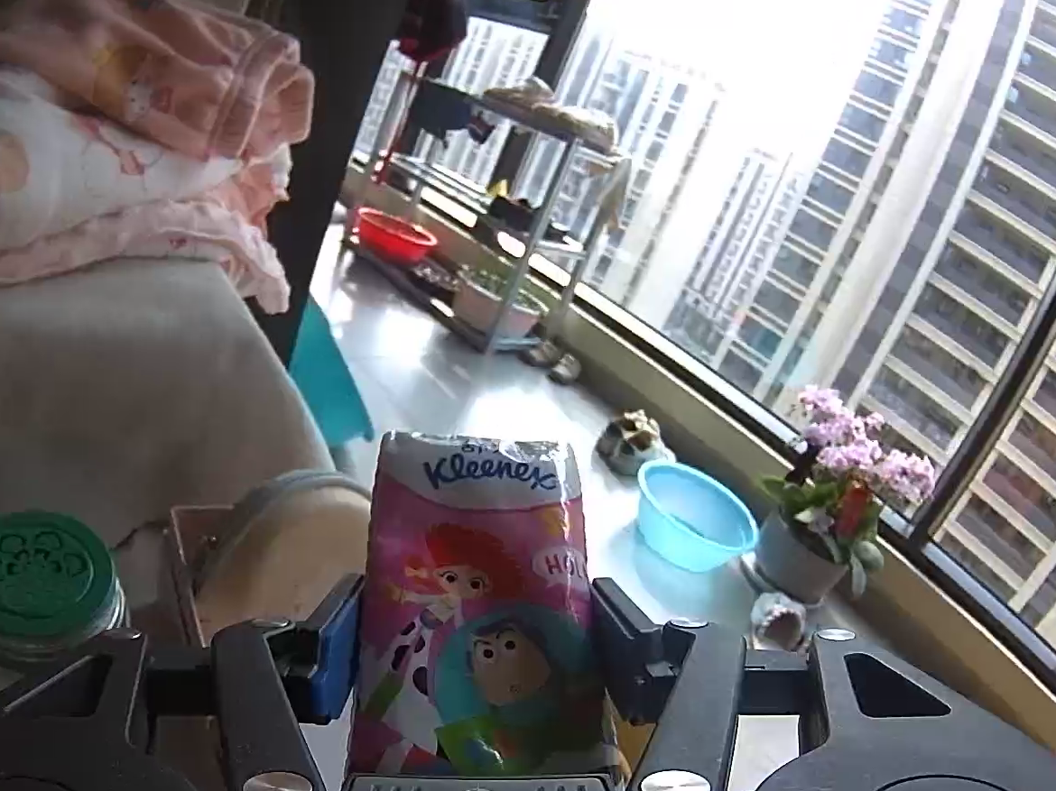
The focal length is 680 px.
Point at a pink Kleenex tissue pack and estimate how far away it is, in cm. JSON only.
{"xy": [478, 547], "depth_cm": 12.5}
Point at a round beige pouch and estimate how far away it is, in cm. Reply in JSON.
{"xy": [284, 529], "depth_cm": 26.2}
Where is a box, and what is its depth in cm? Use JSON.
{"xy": [185, 556], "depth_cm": 26.3}
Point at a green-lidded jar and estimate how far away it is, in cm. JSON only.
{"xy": [36, 584], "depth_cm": 19.9}
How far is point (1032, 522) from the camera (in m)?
1.41
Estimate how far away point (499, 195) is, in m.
2.20
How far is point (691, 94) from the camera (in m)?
2.04
